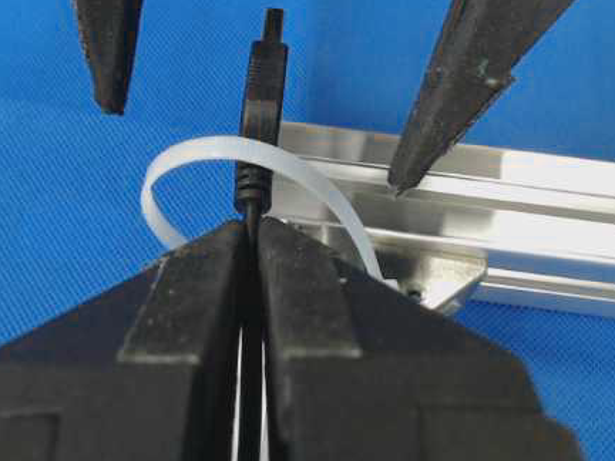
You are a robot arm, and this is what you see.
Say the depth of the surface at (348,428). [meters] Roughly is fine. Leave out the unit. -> 0.08
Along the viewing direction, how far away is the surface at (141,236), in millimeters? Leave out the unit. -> 230
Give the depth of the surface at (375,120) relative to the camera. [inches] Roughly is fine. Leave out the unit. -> 10
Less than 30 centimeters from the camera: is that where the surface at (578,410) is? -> yes
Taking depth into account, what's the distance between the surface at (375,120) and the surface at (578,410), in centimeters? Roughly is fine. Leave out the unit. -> 9
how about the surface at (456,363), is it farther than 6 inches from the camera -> no
